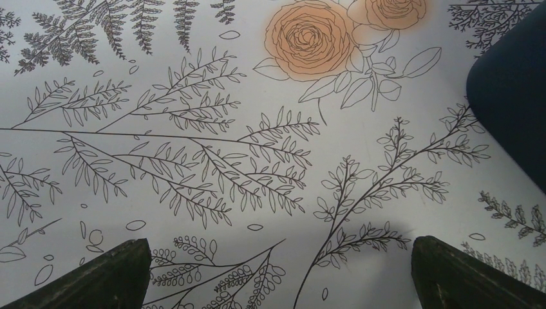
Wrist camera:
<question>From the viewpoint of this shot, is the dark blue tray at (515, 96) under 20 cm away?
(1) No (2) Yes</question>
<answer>(2)</answer>
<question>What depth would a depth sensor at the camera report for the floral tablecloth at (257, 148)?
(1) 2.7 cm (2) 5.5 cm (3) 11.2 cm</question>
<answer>(3)</answer>
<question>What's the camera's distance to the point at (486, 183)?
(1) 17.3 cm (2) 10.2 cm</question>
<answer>(2)</answer>
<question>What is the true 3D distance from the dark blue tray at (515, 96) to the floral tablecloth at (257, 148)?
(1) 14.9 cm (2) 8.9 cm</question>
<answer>(2)</answer>
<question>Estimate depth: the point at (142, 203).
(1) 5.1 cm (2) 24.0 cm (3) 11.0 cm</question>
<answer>(3)</answer>
